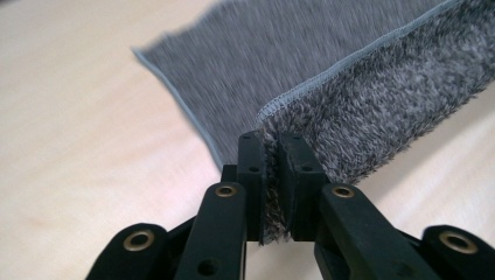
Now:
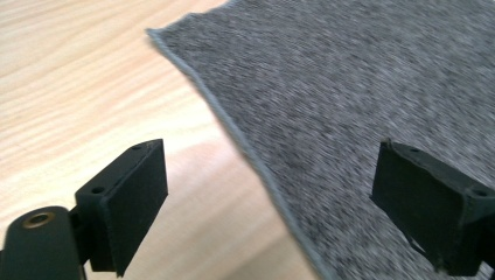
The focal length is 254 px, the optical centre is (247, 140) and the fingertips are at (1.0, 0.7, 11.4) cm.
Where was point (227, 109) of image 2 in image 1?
[186, 100]
